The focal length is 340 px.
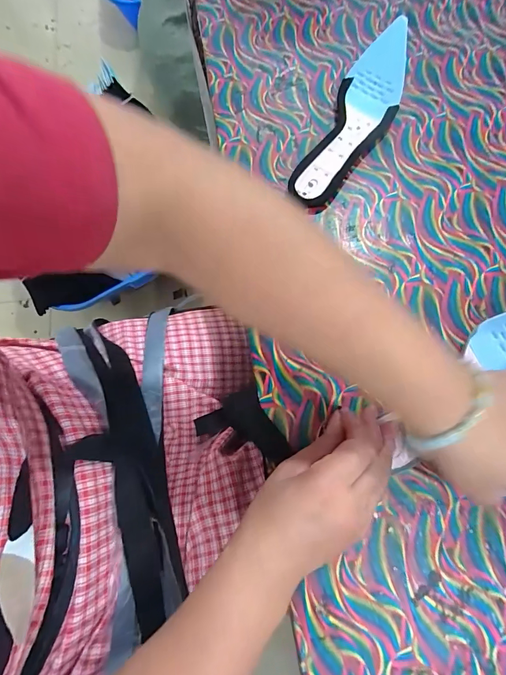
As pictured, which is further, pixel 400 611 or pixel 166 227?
pixel 400 611

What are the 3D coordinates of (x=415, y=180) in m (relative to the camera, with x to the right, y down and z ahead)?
(0.181, -0.175, 0.378)

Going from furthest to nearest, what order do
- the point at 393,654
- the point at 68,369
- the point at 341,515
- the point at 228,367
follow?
the point at 228,367 > the point at 68,369 > the point at 393,654 > the point at 341,515

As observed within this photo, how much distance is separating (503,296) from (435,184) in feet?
0.464

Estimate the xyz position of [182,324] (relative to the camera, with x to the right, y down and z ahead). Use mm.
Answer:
(-95, -18, 458)

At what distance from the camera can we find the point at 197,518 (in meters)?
0.339

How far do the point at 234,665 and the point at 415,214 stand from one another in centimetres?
41.9

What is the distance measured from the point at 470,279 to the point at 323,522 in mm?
276

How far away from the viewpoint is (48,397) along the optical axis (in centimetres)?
32.0

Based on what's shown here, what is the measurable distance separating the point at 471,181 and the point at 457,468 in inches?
12.34

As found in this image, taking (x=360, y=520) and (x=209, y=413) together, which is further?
(x=209, y=413)

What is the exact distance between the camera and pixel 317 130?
400mm

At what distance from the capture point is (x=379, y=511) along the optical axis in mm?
284

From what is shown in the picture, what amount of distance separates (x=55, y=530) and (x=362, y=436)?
247 millimetres

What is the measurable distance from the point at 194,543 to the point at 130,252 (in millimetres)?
281

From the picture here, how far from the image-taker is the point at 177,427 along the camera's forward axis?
1.412 ft

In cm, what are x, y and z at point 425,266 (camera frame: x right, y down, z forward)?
(17.7, -7.3, 35.0)

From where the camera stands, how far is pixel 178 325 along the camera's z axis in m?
0.456

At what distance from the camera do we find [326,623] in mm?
262

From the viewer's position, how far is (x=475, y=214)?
364 millimetres

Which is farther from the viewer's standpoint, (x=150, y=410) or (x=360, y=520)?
(x=150, y=410)

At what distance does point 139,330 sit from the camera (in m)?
0.456

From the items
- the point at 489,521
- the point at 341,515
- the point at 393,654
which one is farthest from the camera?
the point at 489,521
